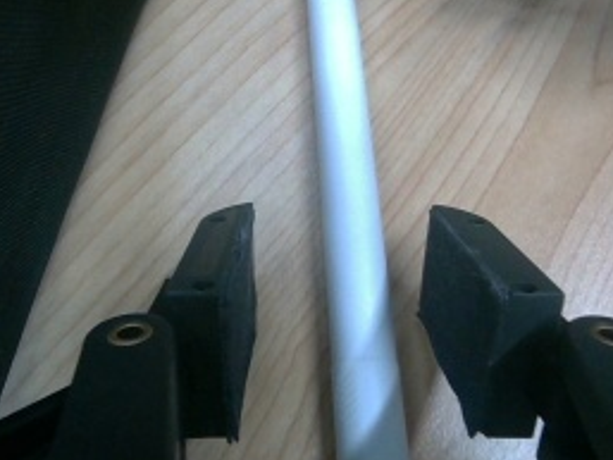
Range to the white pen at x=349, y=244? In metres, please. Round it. around 0.09 m
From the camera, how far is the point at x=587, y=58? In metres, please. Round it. around 0.14 m
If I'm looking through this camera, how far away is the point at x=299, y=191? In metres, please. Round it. around 0.12 m
